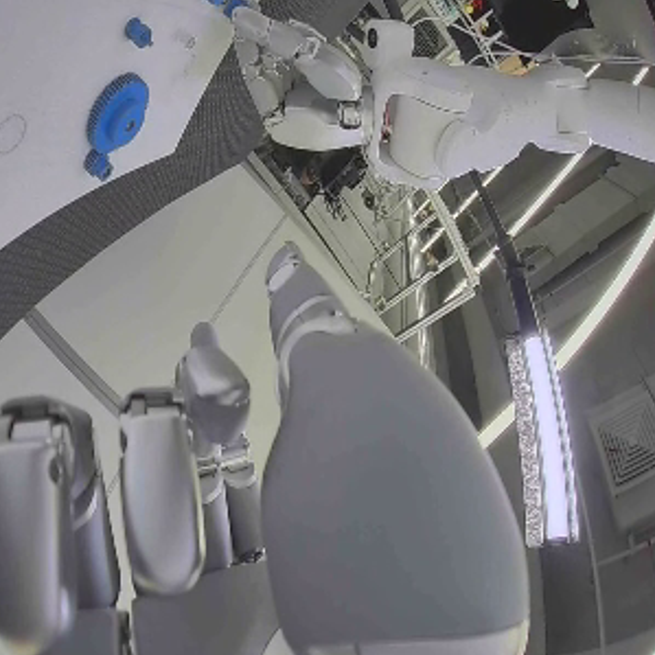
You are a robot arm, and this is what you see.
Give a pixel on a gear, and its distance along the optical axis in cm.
(x=115, y=112), 18 cm
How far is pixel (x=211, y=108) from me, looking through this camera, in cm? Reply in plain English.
The camera is 37 cm from pixel (x=211, y=108).
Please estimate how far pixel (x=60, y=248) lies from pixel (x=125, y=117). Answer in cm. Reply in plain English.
Straight line: 16 cm.
